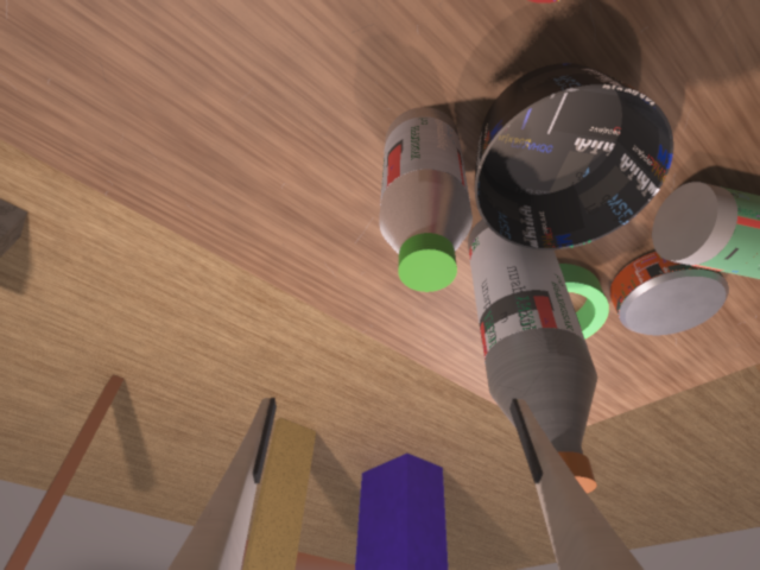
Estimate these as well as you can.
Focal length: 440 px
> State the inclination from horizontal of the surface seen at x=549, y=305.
about 90 degrees
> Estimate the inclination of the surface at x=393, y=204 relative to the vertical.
about 26 degrees
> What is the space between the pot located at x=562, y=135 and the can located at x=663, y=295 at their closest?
about 10.0 cm
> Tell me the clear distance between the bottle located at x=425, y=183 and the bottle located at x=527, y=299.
about 5.8 cm
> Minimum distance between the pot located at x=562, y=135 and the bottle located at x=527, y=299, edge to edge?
about 0.9 cm
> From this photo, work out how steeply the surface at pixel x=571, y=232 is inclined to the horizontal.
about 82 degrees
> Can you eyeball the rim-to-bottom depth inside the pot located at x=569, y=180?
about 5.3 cm
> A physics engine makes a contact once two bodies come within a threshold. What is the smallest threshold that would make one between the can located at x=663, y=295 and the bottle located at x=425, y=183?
about 19.1 cm
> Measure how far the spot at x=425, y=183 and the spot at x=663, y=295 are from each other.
about 26.0 cm
